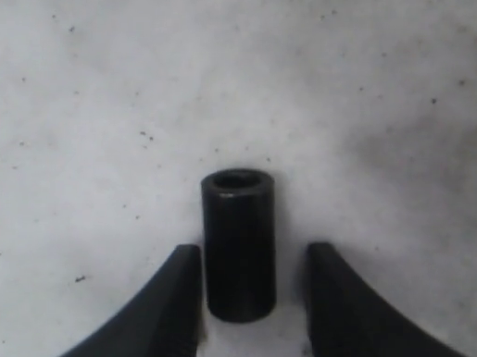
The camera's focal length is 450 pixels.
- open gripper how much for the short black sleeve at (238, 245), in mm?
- 17 mm
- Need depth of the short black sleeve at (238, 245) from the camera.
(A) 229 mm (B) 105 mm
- B
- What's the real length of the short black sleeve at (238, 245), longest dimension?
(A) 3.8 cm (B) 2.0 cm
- A
